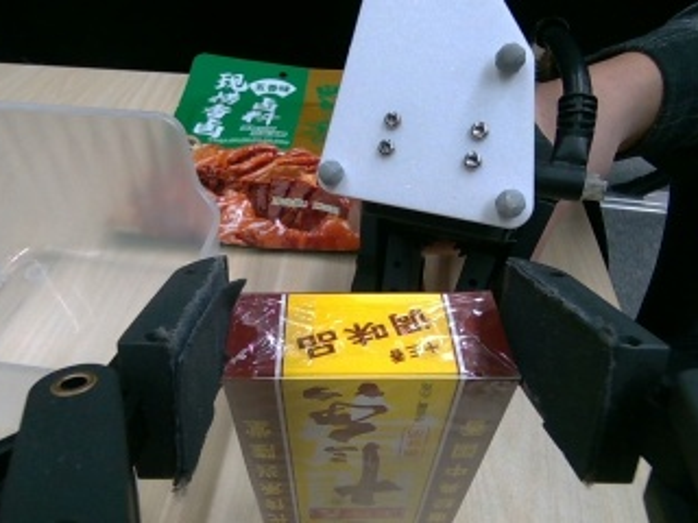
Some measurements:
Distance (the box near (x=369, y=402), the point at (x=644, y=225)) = 134 centimetres
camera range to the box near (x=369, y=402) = 8 centimetres
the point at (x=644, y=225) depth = 120 centimetres
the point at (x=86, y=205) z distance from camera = 27 centimetres
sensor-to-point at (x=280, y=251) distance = 28 centimetres
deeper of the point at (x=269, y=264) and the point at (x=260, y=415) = The point at (x=269, y=264)
